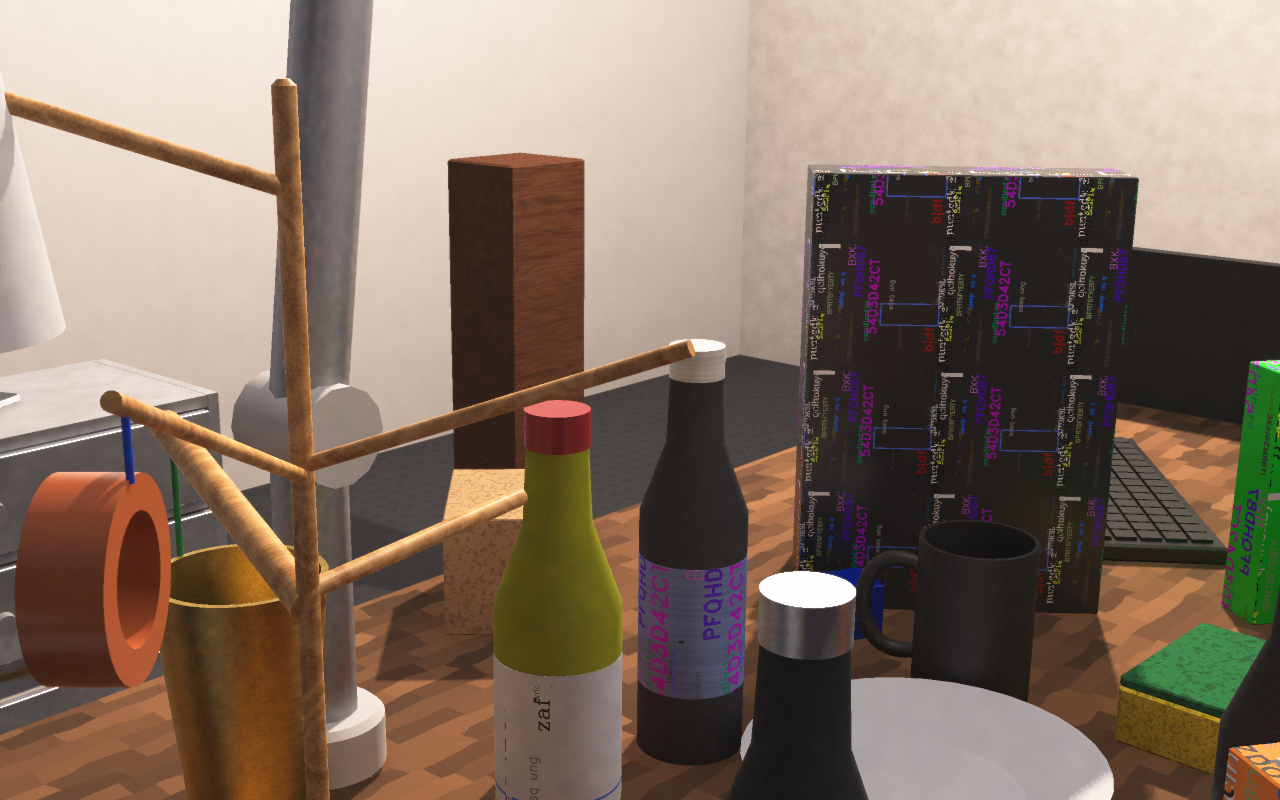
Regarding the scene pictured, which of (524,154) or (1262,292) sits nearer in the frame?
(1262,292)

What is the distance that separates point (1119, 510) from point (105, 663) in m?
1.020

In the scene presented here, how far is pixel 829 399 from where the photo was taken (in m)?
1.011

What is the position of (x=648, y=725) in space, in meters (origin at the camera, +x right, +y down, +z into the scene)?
(0.005, 0.181, 0.836)

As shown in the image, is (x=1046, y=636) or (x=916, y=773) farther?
(x=1046, y=636)

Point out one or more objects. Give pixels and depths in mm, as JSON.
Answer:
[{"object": "bottle", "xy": [557, 628], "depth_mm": 666}, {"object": "cup", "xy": [233, 679], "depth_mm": 595}]

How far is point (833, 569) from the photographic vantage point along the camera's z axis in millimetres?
1042

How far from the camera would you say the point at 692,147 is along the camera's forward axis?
4690mm

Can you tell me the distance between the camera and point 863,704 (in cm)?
87.0

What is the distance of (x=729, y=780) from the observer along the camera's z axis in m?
0.815

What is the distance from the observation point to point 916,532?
103.3cm

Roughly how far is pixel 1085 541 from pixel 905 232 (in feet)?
0.821

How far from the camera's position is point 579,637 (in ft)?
2.197

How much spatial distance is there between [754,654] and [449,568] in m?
0.207

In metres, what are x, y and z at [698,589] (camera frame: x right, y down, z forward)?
(0.031, 0.101, 0.803)

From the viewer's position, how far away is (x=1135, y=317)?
1580 millimetres

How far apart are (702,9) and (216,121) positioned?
5.823 feet
